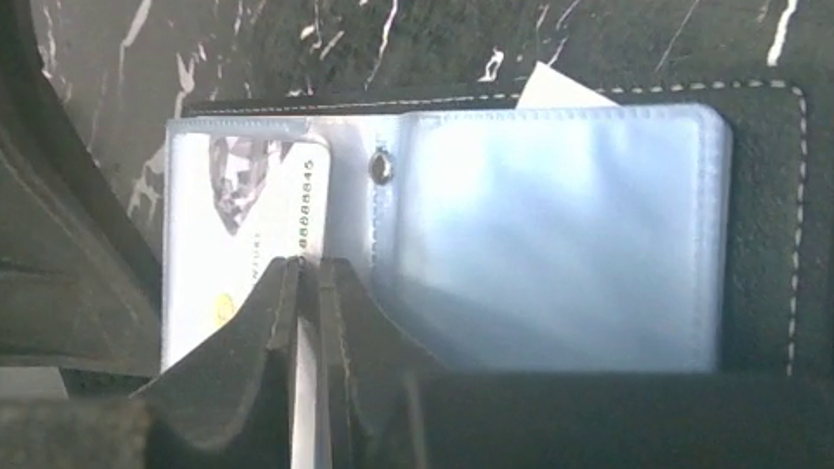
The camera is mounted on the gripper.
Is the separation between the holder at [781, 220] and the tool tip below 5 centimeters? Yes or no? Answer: No
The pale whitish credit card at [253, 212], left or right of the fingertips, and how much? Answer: Left: 1.2 centimeters
